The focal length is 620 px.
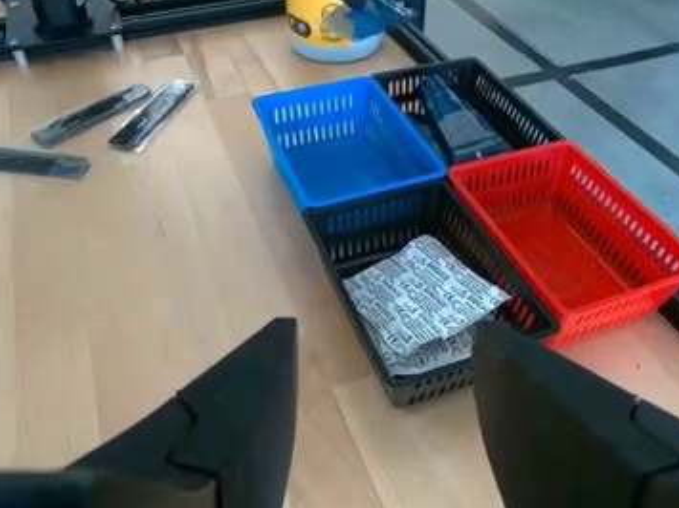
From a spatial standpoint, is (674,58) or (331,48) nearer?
(331,48)

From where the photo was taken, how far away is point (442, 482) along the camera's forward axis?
1.154ft

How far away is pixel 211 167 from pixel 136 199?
7.2 cm

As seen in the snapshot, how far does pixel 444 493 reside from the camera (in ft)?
1.139

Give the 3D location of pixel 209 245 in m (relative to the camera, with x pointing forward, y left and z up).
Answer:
(0.485, 0.102, 0.007)

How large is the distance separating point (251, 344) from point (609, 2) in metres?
3.148

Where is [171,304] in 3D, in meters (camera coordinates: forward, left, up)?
(0.442, 0.120, -0.036)

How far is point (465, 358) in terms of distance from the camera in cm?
36.9

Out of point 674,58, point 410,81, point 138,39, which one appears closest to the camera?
point 410,81

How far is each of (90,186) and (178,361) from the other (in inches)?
8.38

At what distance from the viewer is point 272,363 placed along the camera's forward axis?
8.4cm

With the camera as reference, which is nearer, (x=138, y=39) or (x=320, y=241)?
(x=320, y=241)

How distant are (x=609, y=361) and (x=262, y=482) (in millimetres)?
384

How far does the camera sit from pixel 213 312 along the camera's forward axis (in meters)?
0.437

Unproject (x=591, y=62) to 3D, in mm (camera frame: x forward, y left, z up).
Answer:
(2365, -966, 737)

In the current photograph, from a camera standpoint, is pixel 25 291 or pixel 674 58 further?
pixel 674 58

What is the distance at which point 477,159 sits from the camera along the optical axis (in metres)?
0.513

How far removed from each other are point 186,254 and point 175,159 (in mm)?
127

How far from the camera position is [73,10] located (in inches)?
26.92

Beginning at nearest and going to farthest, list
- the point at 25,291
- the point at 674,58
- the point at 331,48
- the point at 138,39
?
the point at 25,291
the point at 331,48
the point at 138,39
the point at 674,58

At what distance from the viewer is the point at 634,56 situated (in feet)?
7.884

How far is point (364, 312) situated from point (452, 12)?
101.30 inches

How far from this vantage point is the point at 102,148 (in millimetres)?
573
